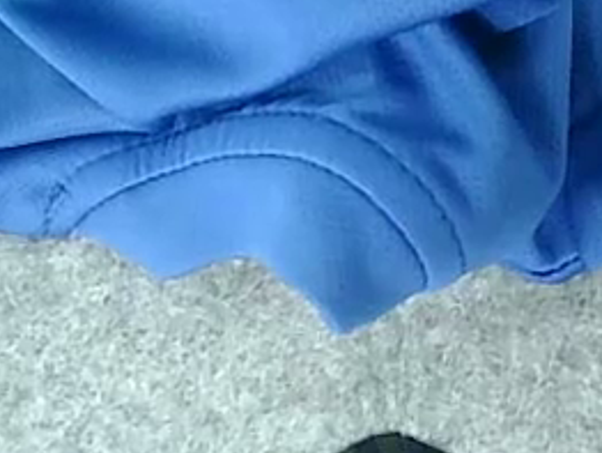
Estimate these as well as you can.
Between the surface at 5,72 and the surface at 334,274, the lens is nearest to the surface at 334,274.
The range from the camera to the surface at 283,118 is 167 millimetres.
The depth of the surface at 260,106 is 174 millimetres.
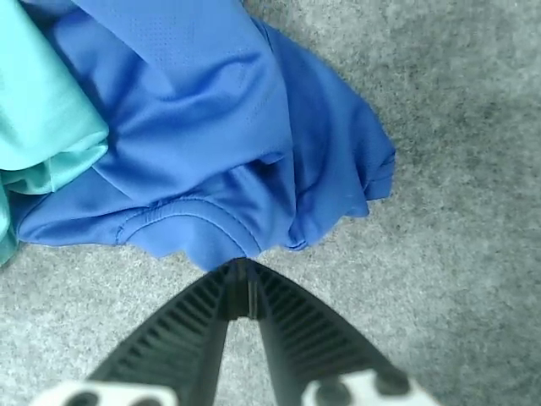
Between the teal shirt seen at 38,109 and the surface at 125,173, the lens is nearest to the teal shirt seen at 38,109.
The range from the camera to the crumpled blue jersey shirt seen at 210,126 is 160 millimetres.
The depth of the surface at 28,178 is 195 millimetres.
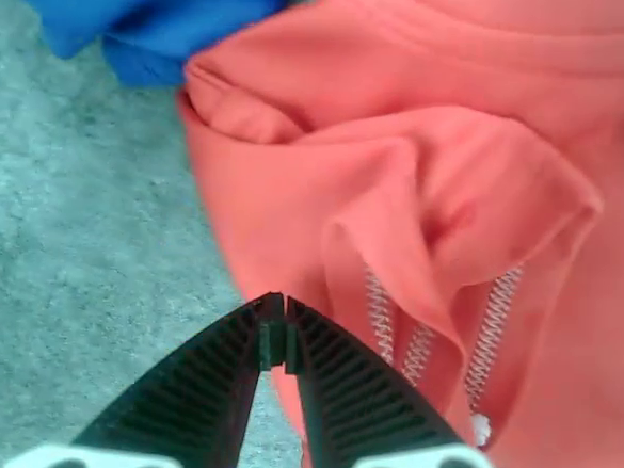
Between the surface at 40,382 and the surface at 364,464, the lens is nearest to the surface at 364,464.
The range from the camera to the surface at 80,460 is 72 millimetres.
The depth of the surface at 91,256 is 151 millimetres.
